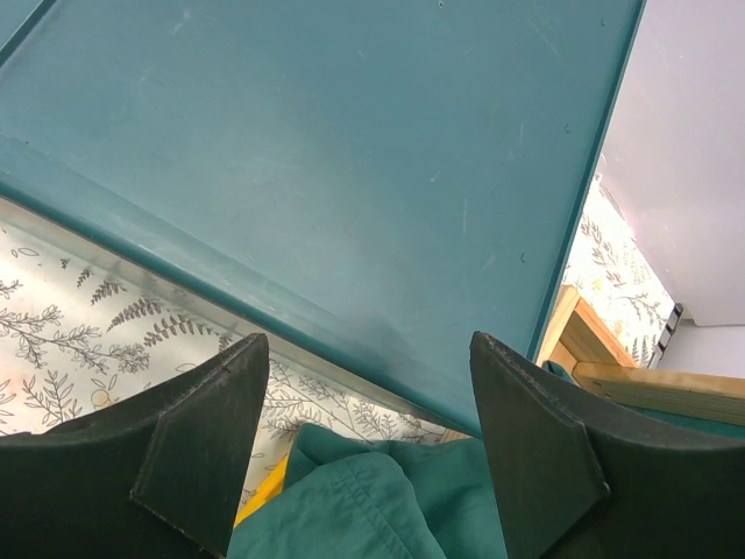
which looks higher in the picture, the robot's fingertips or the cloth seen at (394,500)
The robot's fingertips.

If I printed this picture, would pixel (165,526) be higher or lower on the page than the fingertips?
Lower.

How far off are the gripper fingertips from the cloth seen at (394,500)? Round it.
About 0.14 meters.

